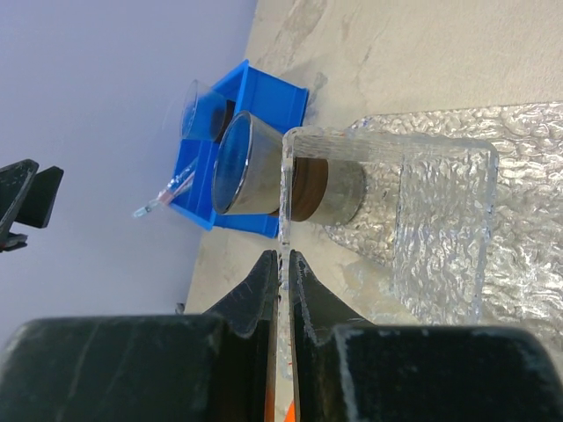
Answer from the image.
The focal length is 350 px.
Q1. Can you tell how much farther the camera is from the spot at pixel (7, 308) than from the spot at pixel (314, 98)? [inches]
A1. The front-to-back separation from the spot at pixel (314, 98) back to the spot at pixel (7, 308) is 9.2 inches.

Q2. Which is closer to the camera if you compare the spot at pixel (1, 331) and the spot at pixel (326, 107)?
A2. Of the spot at pixel (326, 107) and the spot at pixel (1, 331), the one nearer the lens is the spot at pixel (326, 107).

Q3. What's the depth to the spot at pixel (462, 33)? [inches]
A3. Looking through the camera, the spot at pixel (462, 33) is about 9.3 inches away.

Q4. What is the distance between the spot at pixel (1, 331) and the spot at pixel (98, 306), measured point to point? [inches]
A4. Taking depth into account, the spot at pixel (1, 331) and the spot at pixel (98, 306) are 6.5 inches apart.

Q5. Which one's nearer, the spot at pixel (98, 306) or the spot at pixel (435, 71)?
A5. Depth-wise, of the spot at pixel (98, 306) and the spot at pixel (435, 71), the nearer is the spot at pixel (435, 71).

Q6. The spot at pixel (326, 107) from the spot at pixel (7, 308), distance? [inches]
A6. The spot at pixel (326, 107) and the spot at pixel (7, 308) are 27.3 inches apart.

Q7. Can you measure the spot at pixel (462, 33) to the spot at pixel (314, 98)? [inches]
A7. The Euclidean distance from the spot at pixel (462, 33) to the spot at pixel (314, 98) measures 7.6 inches.

